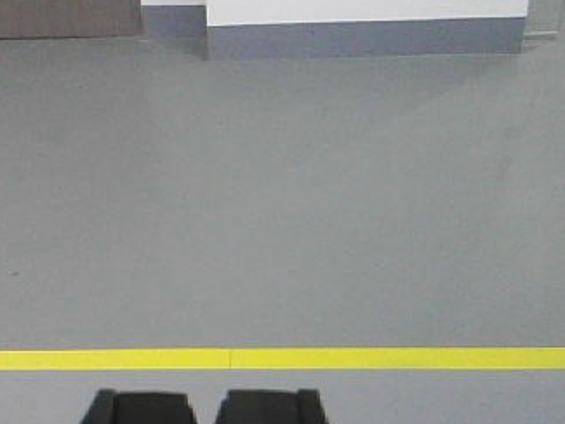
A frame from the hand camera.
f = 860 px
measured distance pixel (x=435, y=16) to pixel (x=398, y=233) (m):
1.03
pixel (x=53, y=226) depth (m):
1.83
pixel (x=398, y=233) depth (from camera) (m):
1.79
